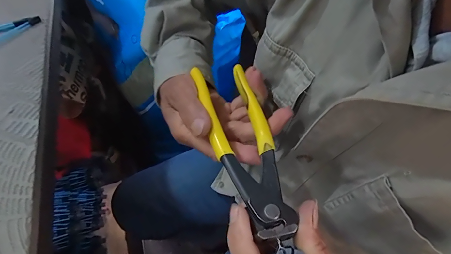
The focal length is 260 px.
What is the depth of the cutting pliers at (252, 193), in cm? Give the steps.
Opposite edges: (234, 65), (292, 237)
Physical size across the view ≈ 14.1 cm
Size in pixels = √((292 - 234)² + (237 - 65)²) = 182 px
Distance from the camera = focal length × physical size / size in pixels = 260 × 14.1 / 182 = 20.1 cm
